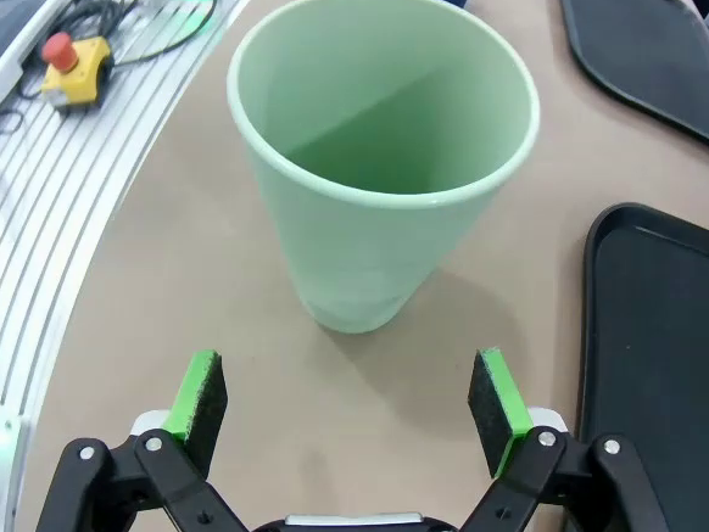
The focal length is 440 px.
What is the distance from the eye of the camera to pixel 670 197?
30.7cm

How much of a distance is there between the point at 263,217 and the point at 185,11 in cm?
49.0

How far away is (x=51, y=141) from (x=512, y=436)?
1.975 feet

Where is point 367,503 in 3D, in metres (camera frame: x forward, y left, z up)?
(0.215, -0.007, -0.128)

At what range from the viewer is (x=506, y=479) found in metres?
0.080

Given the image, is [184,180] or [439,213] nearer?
[439,213]

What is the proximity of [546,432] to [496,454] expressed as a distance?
0.061 ft

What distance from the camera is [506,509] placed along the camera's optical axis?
0.073 m

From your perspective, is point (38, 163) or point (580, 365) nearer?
point (580, 365)

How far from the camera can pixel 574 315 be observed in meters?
0.262

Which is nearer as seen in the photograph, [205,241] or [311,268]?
[311,268]

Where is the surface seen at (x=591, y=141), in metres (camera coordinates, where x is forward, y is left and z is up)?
(0.321, -0.197, 0.104)

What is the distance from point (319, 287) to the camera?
6.79 inches

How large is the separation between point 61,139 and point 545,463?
0.604 m

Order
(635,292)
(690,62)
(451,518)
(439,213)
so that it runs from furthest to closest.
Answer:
(690,62), (635,292), (451,518), (439,213)

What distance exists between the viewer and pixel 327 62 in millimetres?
150

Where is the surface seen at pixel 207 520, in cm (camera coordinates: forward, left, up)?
(7.1, 2.8, -4.8)

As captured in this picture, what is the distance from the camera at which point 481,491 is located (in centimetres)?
21.9

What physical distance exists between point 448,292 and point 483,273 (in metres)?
0.027

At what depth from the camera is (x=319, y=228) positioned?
11.4cm

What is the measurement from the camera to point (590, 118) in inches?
13.02

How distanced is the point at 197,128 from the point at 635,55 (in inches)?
17.70

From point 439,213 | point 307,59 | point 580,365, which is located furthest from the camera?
point 580,365
